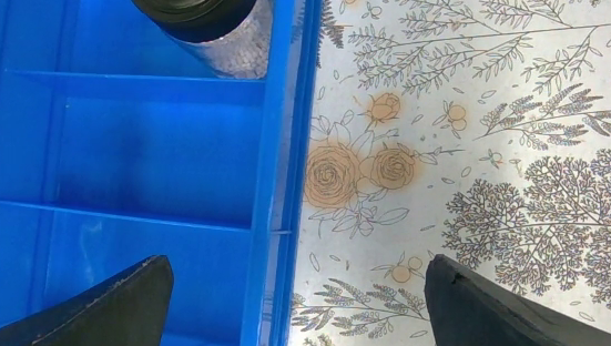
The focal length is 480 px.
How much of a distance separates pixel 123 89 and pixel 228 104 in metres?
0.068

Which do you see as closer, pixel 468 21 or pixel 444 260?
pixel 444 260

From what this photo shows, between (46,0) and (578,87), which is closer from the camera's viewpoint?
(578,87)

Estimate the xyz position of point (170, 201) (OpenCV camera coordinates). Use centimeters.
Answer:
(-9.4, 2.0, 33.1)

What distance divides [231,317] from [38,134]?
182mm

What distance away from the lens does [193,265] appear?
32.3 centimetres

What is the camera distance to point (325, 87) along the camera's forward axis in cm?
32.3

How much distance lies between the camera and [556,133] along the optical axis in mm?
291

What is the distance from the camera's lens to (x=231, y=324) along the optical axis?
313mm

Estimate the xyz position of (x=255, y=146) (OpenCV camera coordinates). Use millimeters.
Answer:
(-34, -17, 324)

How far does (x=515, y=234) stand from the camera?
0.948 ft

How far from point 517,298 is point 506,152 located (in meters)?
0.211

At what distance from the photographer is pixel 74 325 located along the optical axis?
0.284 ft

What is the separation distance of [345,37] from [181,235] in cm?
17.4

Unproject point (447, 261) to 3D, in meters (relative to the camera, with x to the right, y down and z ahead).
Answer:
(0.040, 0.025, 0.134)

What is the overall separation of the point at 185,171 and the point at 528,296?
23.4 cm

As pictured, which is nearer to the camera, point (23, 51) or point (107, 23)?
point (23, 51)

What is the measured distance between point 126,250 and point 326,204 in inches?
5.75

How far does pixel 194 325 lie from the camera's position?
31.8 centimetres

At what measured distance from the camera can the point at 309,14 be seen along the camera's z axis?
31.6 centimetres

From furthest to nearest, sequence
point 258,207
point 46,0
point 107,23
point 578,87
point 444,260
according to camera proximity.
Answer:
point 107,23
point 46,0
point 578,87
point 258,207
point 444,260

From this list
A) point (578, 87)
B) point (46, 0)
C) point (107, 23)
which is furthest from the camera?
point (107, 23)

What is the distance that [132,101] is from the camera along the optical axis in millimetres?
344
